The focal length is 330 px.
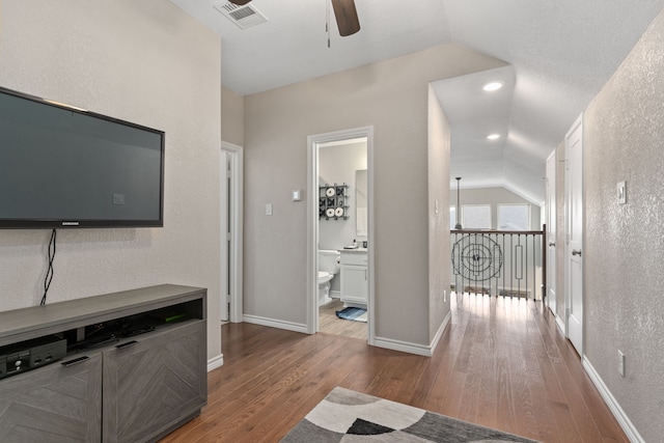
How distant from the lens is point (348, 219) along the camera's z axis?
5.26m

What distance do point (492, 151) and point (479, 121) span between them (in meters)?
1.93

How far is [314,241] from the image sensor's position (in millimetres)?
3516

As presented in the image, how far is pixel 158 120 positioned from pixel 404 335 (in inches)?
104

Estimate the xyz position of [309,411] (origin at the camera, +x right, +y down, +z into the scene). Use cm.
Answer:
(-14, 118, 205)

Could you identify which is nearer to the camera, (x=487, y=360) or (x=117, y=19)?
(x=117, y=19)

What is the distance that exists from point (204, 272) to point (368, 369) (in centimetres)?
151

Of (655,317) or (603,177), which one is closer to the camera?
(655,317)

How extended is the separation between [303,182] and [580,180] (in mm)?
2559

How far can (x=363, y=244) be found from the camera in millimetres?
5117

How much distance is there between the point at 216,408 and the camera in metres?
2.08

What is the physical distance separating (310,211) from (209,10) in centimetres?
192

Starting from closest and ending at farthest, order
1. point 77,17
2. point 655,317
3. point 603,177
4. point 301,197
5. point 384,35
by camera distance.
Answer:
point 655,317 → point 77,17 → point 603,177 → point 384,35 → point 301,197

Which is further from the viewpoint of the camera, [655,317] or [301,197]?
[301,197]

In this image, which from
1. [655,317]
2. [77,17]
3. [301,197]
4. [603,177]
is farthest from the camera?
[301,197]

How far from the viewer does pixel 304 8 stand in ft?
7.80

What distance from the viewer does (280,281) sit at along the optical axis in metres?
3.68

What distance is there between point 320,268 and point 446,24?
11.9ft

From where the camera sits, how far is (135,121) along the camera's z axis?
2.12 meters

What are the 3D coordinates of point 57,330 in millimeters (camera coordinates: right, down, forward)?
(-1131, 449, 1364)

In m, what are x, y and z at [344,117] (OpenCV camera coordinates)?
(0.13, -1.05, 3.34)

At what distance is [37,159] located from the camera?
1.55m

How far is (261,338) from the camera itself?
3.36 meters
